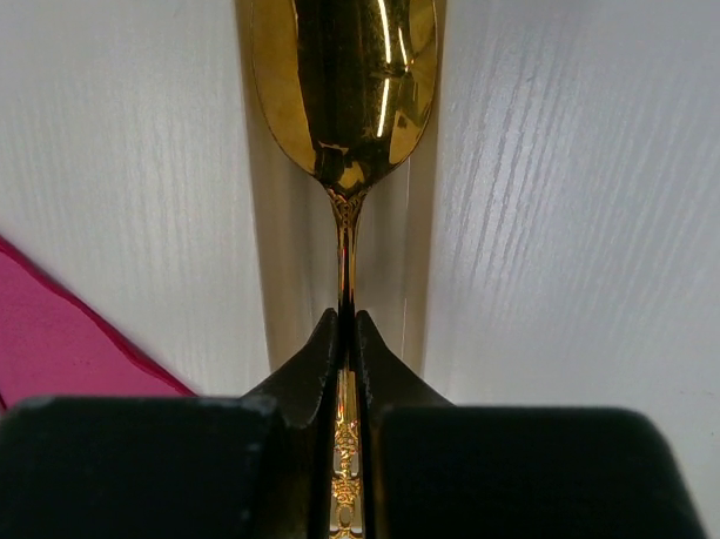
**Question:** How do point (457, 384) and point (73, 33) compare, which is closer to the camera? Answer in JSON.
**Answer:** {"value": "point (73, 33)"}

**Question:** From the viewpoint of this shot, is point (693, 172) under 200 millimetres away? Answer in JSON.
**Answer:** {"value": true}

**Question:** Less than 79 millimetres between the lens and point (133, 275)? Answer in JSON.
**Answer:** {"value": false}

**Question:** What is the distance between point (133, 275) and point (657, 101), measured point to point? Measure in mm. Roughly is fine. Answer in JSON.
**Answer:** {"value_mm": 170}

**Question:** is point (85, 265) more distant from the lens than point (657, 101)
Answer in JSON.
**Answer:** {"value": true}

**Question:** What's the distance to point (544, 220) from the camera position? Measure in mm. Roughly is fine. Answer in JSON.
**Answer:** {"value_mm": 141}

